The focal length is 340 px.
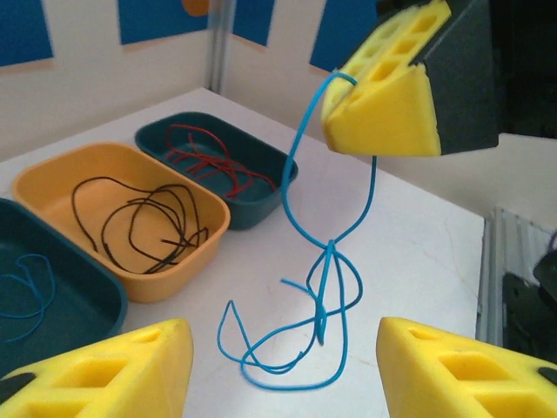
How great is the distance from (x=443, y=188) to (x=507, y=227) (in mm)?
148

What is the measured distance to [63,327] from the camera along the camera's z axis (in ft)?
1.128

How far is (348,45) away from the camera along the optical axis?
0.702 metres

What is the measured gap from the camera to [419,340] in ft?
0.251

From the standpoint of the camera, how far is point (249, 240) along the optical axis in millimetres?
493

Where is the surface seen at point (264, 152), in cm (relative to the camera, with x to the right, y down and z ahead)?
(-2.5, -9.4, 58.0)

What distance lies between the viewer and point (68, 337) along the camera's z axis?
33.8 centimetres

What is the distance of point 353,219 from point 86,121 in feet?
1.672

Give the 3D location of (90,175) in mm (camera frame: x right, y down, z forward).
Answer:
(-271, -47, 489)

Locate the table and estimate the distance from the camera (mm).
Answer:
(418, 252), 550 mm

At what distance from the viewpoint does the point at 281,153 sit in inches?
22.12

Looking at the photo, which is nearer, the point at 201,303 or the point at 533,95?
the point at 533,95

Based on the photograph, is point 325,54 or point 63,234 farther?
point 325,54

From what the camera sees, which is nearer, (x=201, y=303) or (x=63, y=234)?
(x=63, y=234)

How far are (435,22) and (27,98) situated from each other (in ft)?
1.938

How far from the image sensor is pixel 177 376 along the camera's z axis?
0.083m

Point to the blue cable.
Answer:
[326,271]

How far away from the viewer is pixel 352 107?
123mm

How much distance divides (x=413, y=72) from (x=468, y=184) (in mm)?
709
